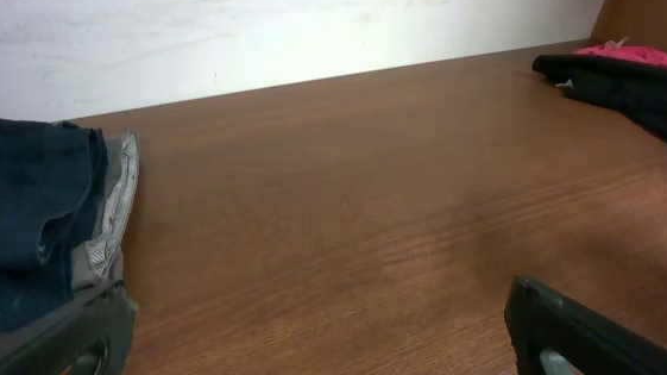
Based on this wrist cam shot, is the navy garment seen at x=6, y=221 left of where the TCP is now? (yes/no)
yes
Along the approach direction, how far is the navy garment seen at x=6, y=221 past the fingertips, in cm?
approx. 13.6 centimeters
